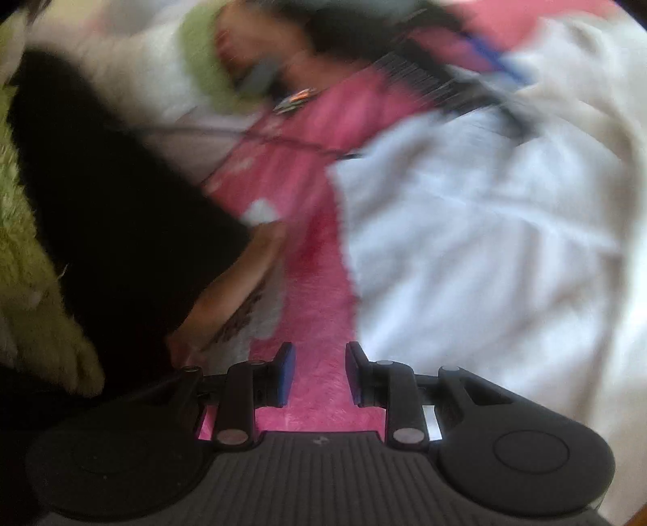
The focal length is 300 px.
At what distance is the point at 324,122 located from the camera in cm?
32.7

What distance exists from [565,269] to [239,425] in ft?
0.616

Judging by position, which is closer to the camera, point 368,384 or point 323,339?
point 368,384

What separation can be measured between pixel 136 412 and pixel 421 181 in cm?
22.7

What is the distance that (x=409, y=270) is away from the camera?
0.206 m

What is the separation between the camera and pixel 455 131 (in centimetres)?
20.2

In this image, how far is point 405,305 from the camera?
0.201 meters

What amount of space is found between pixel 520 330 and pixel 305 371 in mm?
180

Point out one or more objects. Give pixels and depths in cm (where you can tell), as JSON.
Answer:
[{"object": "fluffy green cloth", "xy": [32, 275]}, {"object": "shirt", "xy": [485, 243], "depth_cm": 17.6}]

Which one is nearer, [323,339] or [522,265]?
[522,265]

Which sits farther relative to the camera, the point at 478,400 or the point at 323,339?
the point at 323,339

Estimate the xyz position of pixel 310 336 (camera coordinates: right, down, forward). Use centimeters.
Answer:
(-0.9, 5.4, 26.6)

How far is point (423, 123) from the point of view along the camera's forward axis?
22.4 centimetres

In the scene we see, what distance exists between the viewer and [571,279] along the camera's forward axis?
5.28 inches

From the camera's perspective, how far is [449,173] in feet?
0.663

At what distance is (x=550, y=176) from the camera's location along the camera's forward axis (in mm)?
152

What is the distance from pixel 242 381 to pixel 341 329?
6.61 inches

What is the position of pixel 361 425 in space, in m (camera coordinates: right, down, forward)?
(0.031, 0.116, 0.211)
